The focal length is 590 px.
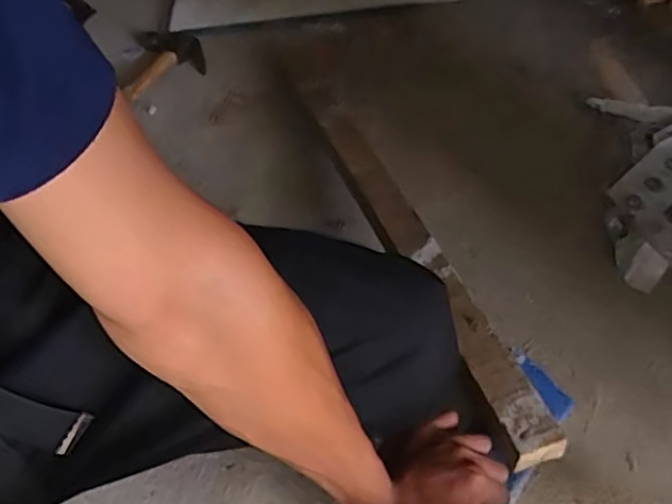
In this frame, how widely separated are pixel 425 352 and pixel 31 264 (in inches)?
10.43

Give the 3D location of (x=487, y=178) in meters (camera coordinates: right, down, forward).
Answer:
(0.195, -0.095, 0.759)

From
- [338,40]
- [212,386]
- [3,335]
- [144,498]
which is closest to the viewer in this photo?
[212,386]

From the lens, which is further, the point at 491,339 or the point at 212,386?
the point at 491,339

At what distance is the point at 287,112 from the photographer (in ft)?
2.729

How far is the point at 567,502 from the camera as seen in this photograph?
0.553 meters

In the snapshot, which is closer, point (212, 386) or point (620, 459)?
point (212, 386)

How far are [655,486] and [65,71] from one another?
0.588 metres

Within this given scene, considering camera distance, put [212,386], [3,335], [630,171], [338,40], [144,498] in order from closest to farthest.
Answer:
[212,386] < [3,335] < [144,498] < [630,171] < [338,40]

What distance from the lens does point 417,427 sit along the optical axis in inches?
18.11

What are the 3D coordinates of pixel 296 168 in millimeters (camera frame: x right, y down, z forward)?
(-54, -113, 807)

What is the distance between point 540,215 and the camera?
0.721m

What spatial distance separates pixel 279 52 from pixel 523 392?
0.676 metres

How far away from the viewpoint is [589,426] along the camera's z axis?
0.587 metres

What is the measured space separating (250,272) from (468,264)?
0.477m

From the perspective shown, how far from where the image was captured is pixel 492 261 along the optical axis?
27.69 inches

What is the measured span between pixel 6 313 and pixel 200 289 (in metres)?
0.198

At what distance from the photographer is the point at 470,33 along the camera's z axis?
0.911 meters

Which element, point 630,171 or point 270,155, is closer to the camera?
point 630,171

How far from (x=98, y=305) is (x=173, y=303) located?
3.1 centimetres

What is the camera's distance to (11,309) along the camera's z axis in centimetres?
39.0

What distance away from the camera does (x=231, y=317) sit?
0.276 metres

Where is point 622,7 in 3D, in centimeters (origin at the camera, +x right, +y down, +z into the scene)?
(44.3, -37.7, 90.4)
